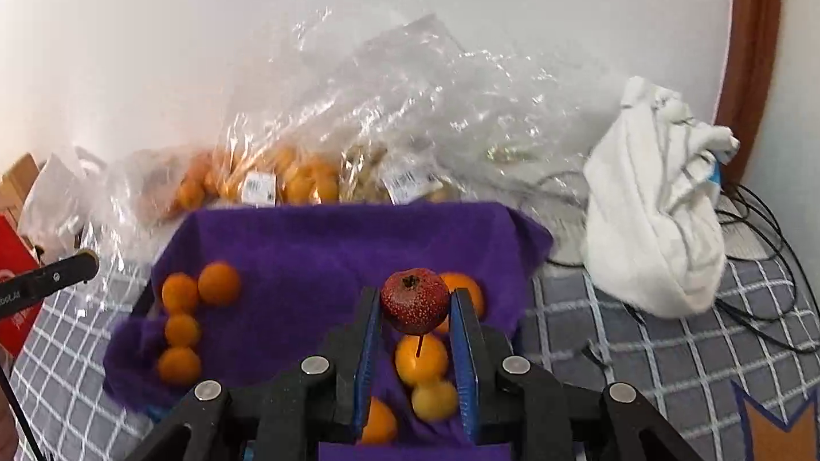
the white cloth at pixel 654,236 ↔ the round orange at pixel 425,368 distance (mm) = 179
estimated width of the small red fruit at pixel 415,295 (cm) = 2.2
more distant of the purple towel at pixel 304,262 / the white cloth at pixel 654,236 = purple towel
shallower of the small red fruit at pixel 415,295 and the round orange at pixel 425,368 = small red fruit
